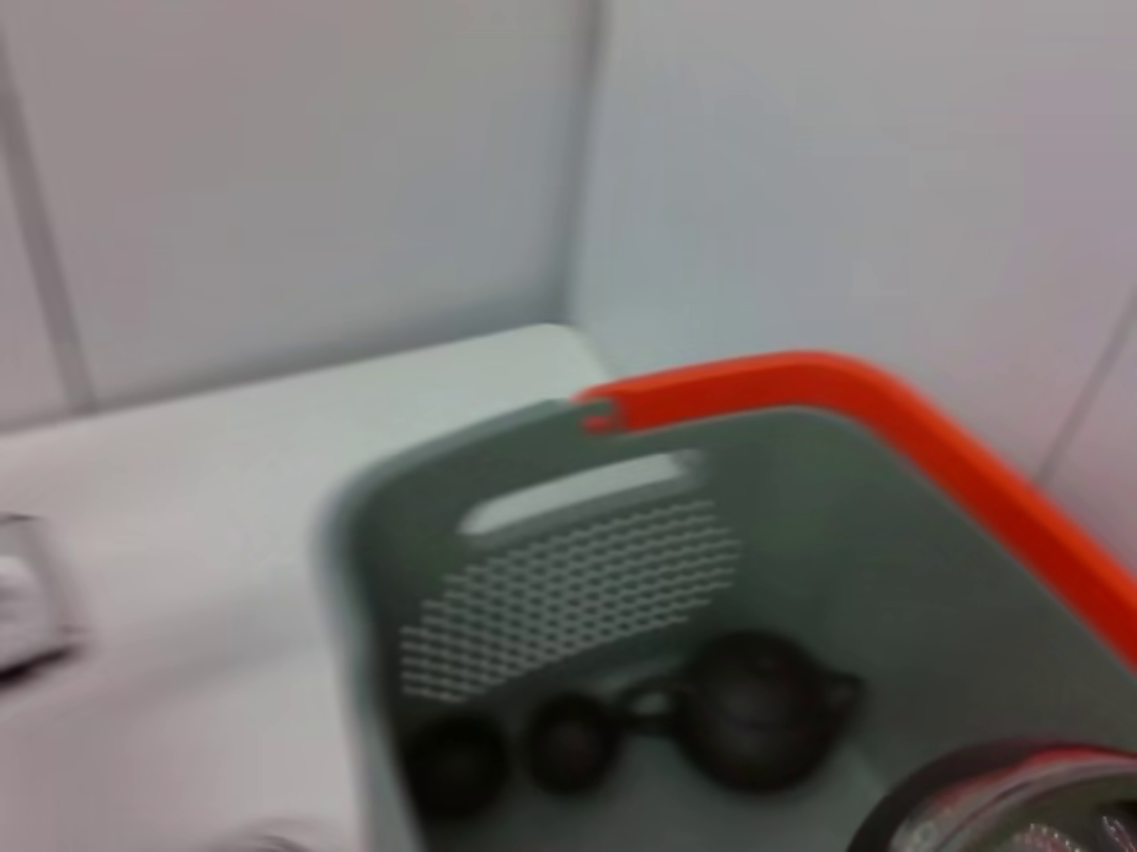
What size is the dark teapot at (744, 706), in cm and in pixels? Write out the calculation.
Physical size ≈ 7.8 cm
Edge pixels: (680, 672), (829, 752)
Size in the image = √((829 − 680)² + (752 − 672)²) = 169 px
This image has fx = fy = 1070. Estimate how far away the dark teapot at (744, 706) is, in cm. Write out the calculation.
Depth = focal length × physical size / size in the image = 1070 × 7.8 / 169 = 49.4 cm
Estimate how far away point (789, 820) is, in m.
0.505
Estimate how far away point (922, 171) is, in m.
0.472
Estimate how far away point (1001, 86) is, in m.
0.432
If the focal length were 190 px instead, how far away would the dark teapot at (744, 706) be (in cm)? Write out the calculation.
Depth = focal length × physical size / size in the image = 190 × 7.8 / 169 = 8.8 cm
